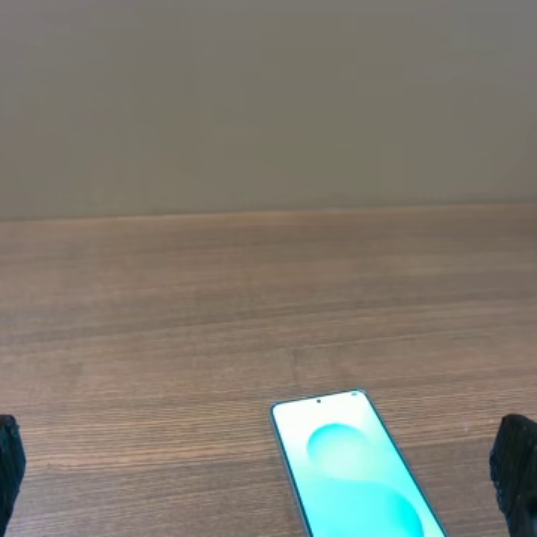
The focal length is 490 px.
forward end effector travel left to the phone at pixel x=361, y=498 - 114 millimeters
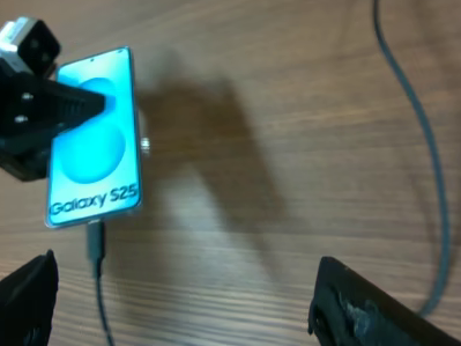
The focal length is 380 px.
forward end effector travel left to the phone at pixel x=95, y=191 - 141 millimeters
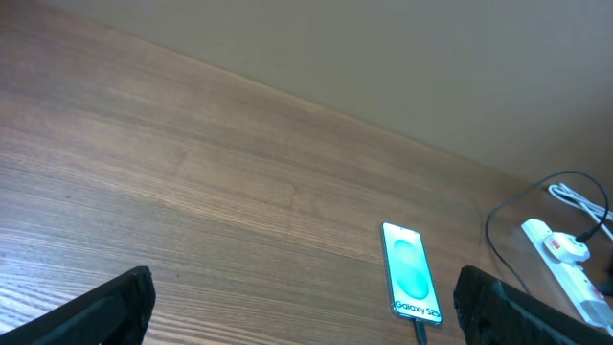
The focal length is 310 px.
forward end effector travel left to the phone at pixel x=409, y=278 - 243 millimeters
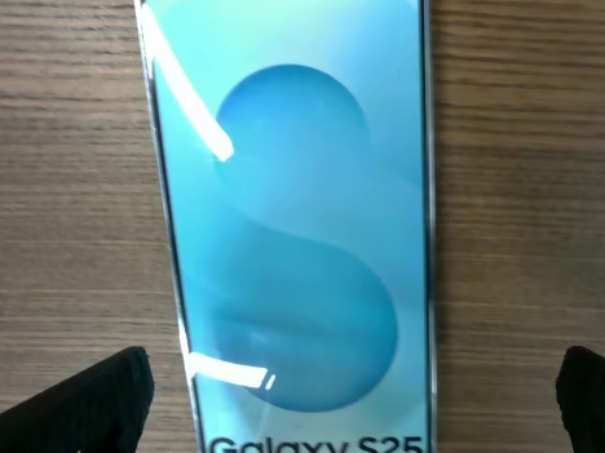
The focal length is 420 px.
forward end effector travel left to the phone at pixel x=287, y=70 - 42 millimeters
